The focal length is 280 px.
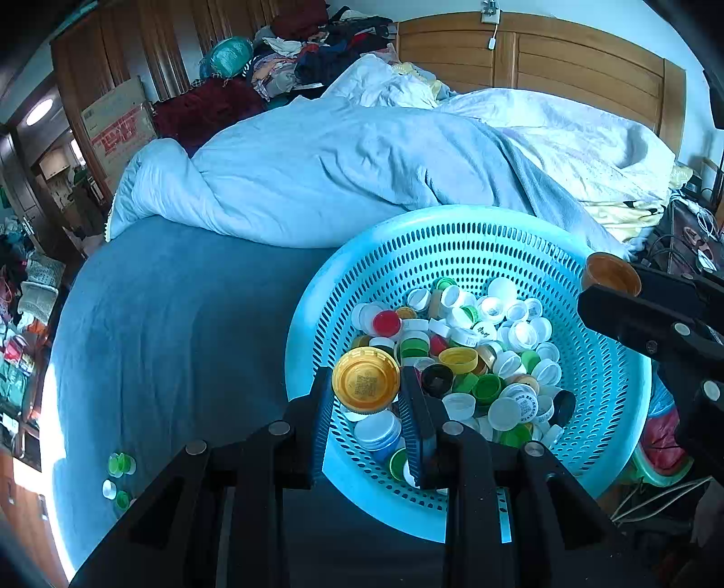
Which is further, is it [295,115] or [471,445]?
[295,115]

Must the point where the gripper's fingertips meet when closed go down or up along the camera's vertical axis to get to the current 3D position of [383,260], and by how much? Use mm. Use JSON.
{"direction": "up", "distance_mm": 89}

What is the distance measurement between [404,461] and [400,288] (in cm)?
22.3

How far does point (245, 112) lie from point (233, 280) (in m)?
1.244

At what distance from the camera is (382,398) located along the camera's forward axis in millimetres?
109

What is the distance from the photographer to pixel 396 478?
0.617 feet

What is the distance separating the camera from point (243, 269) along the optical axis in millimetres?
492

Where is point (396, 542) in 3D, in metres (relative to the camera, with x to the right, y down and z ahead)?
(0.032, 0.226, 0.191)

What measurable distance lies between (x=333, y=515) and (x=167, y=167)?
95.2 cm

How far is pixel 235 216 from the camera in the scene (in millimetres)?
521

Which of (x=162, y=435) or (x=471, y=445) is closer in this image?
(x=471, y=445)

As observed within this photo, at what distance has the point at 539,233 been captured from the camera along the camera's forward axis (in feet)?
0.918

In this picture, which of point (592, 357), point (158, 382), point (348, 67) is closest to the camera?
point (592, 357)

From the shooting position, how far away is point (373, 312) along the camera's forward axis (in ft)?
1.037

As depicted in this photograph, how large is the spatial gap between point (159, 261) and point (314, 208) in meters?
0.459

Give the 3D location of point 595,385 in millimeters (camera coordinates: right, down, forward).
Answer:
(254, 87, 213)

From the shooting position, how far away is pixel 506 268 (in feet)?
1.098

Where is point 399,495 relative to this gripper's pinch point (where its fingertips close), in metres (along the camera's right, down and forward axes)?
(0.026, 0.097, 0.028)

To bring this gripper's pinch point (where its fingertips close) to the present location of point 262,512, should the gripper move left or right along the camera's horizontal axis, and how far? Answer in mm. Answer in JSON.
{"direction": "left", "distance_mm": 22}

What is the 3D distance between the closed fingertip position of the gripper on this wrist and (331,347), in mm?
152

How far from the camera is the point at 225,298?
44.7 cm

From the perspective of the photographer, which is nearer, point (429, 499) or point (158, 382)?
point (429, 499)

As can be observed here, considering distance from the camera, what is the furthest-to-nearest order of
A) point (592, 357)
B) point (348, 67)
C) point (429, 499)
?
point (348, 67) > point (592, 357) > point (429, 499)

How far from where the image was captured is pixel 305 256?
491mm

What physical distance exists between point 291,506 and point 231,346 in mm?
242

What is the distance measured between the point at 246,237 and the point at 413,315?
0.385 meters

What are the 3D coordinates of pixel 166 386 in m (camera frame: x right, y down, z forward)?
(-0.305, 0.125, 0.340)
